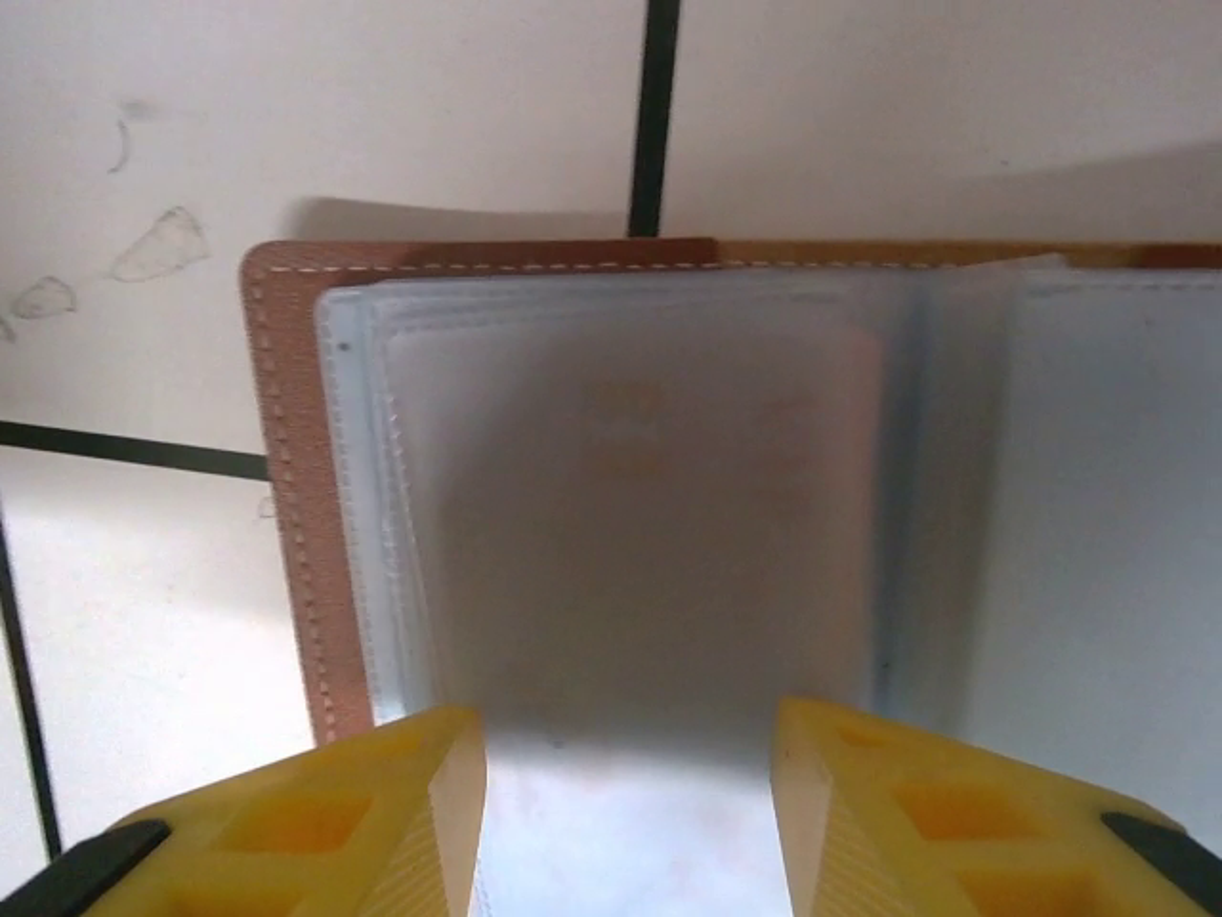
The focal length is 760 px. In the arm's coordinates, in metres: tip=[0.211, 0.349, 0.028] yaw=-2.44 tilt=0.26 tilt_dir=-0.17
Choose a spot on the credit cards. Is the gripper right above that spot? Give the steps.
Credit cards: at (650, 499)
Where the gripper would land: (633, 721)
Gap right in the picture ≈ 0.003 m
Gap up in the picture ≈ 0.029 m
Picture right, in the arm's axes = (cos(yaw), sin(yaw)) = (cos(-2.44), sin(-2.44)) = (-0.764, -0.645)
Picture up, in the arm's axes = (-sin(yaw), cos(yaw)) = (0.645, -0.764)
Move = gap right × picture right + gap up × picture up = 0.003 × (-0.764, -0.645) + 0.029 × (0.645, -0.764) = (0.016, -0.024) m
Target = tip + move = (0.211, 0.349) + (0.016, -0.024) = (0.227, 0.325) m
Length of the move = √(0.016² + (-0.024)²) = 0.029 m
Lined up (within 0.02 m)? 0.029 ≥ 0.02, so no
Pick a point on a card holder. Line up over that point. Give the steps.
Card holder: at (298, 535)
Where the gripper would land: (633, 721)
Gap right in the picture ≈ -0.047 m
Gap up in the picture ≈ 0.022 m
Picture right, in the arm's axes = (cos(yaw), sin(yaw)) = (cos(-2.44), sin(-2.44)) = (-0.764, -0.645)
Picture up, in the arm's axes = (-sin(yaw), cos(yaw)) = (0.645, -0.764)
Move = gap right × picture right + gap up × picture up = -0.047 × (-0.764, -0.645) + 0.022 × (0.645, -0.764) = (0.050, 0.014) m
Target = tip + move = (0.211, 0.349) + (0.050, 0.014) = (0.261, 0.363) m
Length of the move = √(0.050² + 0.014²) = 0.052 m
Already lined up (within 0.02 m)? 0.052 ≥ 0.02, so no
